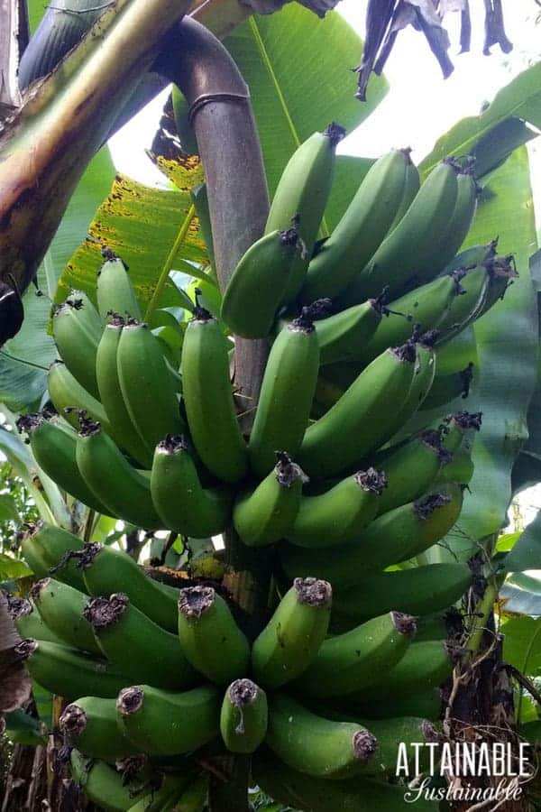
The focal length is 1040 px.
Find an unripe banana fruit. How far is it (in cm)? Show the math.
Pixel: (212, 399)
Opposite edges: (196, 307), (224, 480)
Apparent size = √((224 - 196)² + (480 - 307)²) = 175 px
Actual size ≈ 13.7 cm
Distance = focal length · actual size / apparent size = 1040 · 13.7 / 175 = 81.4 cm
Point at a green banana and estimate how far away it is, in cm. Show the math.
Pixel: (305, 198)
Opposite edges: (283, 302), (332, 124)
Apparent size = √((332 - 283)² + (302 - 124)²) = 185 px
Actual size ≈ 15.8 cm
Distance = focal length · actual size / apparent size = 1040 · 15.8 / 185 = 88.8 cm
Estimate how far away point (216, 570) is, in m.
0.89
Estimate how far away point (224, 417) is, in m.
0.82
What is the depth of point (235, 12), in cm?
106.6
